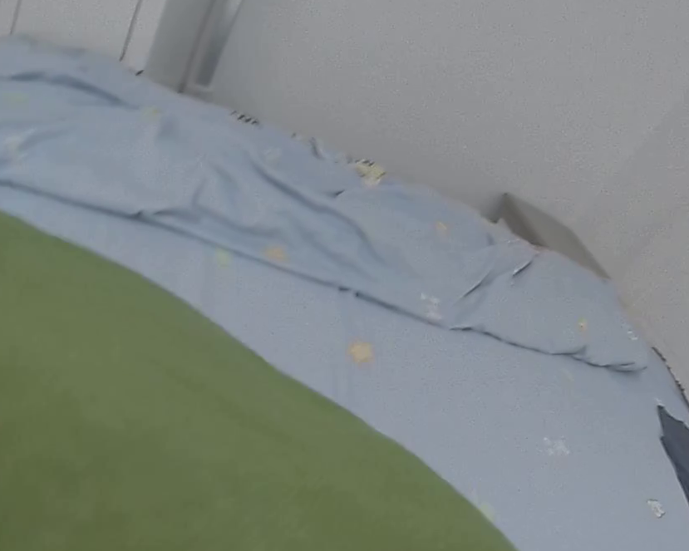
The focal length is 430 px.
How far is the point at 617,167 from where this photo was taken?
1.640 meters

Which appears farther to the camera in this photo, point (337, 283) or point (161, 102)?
point (161, 102)

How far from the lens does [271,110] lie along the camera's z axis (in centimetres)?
153.9

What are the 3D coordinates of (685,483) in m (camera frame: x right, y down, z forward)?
(0.633, 0.362, 0.571)

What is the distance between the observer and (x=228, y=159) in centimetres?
66.3

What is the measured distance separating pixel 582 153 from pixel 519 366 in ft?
4.387

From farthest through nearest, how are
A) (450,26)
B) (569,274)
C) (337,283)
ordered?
1. (450,26)
2. (569,274)
3. (337,283)

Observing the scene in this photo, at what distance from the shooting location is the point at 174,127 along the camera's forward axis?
661 millimetres

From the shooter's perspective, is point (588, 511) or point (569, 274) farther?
point (569, 274)

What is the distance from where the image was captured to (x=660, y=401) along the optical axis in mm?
825

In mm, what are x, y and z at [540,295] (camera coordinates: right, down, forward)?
(376, 25, 791)

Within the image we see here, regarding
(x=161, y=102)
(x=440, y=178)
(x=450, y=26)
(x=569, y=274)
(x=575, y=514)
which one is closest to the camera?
(x=575, y=514)

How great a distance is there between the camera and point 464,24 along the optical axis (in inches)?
54.65

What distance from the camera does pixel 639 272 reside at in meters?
1.293

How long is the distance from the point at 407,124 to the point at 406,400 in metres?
1.289

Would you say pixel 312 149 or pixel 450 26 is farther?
pixel 450 26

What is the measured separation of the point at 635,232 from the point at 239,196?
146.5cm

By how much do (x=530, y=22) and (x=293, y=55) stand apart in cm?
77.6

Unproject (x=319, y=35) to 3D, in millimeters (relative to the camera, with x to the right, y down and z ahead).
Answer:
(-112, -769, 1407)

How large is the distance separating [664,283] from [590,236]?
533mm

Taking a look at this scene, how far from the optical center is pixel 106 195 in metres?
0.552

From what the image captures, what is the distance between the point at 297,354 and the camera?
0.479 metres

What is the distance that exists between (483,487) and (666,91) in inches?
72.24
